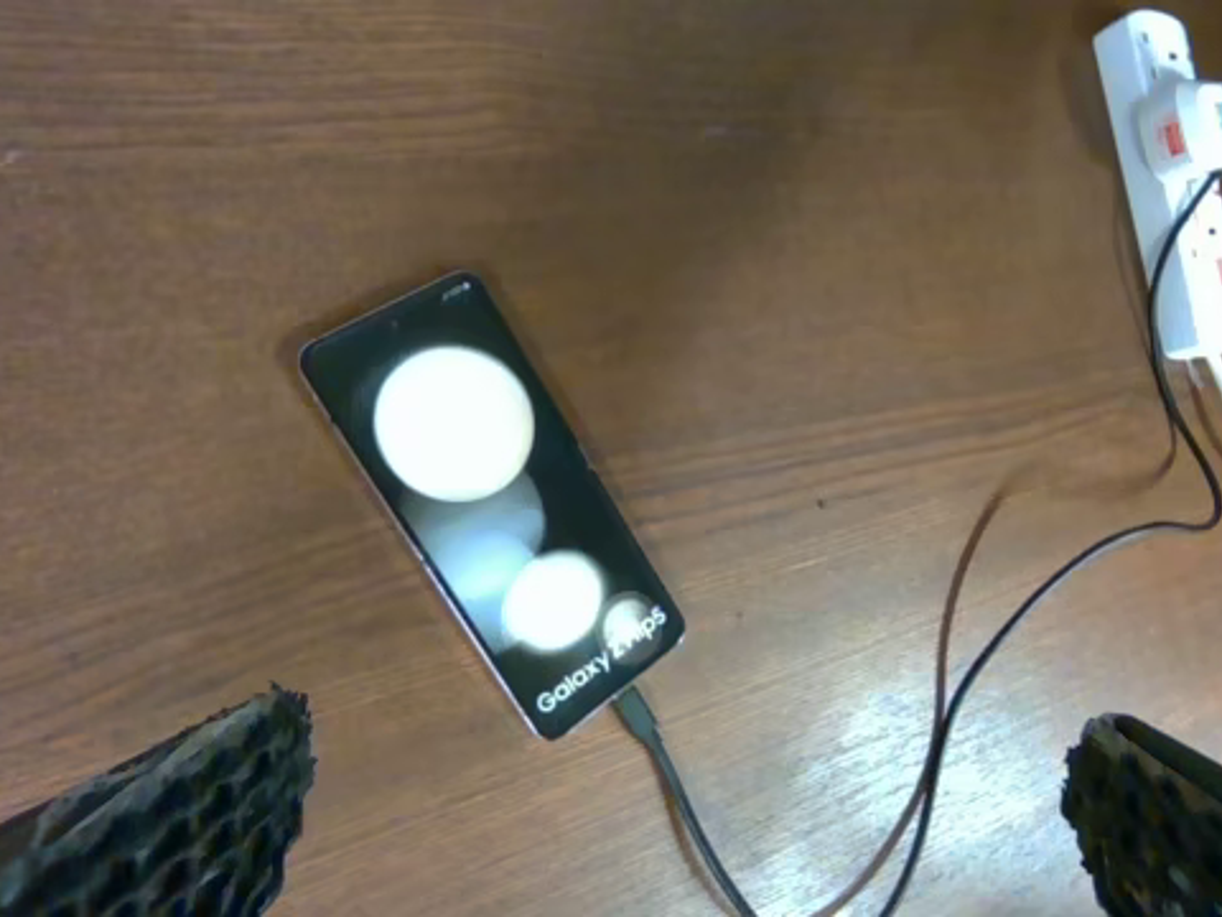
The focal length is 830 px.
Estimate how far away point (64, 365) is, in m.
0.253
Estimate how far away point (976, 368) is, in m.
0.429
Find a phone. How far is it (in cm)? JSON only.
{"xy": [418, 373], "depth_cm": 29.3}
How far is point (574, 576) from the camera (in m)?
0.313
